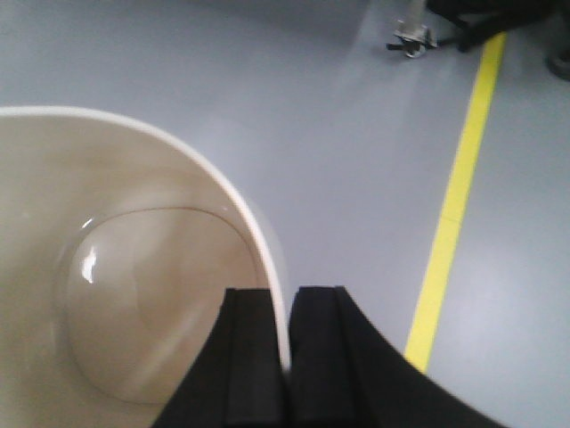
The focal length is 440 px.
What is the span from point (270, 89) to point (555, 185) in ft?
3.041

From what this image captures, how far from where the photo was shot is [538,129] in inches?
54.75

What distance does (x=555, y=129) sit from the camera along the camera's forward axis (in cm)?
138.8

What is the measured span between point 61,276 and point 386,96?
4.564 feet

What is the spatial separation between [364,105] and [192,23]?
0.746m

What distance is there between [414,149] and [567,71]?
58.9cm

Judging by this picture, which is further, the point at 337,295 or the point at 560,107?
the point at 560,107

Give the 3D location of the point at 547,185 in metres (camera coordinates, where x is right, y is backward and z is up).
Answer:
(0.766, -1.296, 0.039)

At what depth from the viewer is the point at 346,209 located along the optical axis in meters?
1.268

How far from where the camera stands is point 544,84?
147.7cm

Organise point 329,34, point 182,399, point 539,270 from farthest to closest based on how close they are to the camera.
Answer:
point 329,34 > point 539,270 > point 182,399

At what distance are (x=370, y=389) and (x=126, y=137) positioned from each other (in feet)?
0.403

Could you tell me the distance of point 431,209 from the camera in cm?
126.6

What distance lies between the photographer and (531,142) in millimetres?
1370

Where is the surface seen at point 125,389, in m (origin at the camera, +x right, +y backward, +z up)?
(-0.076, -0.213, -0.091)

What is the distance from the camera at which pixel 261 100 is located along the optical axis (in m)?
1.486

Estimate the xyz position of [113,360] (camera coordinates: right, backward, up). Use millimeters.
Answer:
(-82, -214, -78)

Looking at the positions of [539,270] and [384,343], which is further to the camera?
[539,270]

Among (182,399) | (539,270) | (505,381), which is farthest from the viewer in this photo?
(539,270)

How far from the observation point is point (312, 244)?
4.016 feet

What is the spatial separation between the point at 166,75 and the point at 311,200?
71.2 cm

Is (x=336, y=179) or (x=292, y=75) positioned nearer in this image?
(x=336, y=179)

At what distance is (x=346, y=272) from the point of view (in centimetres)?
118.6
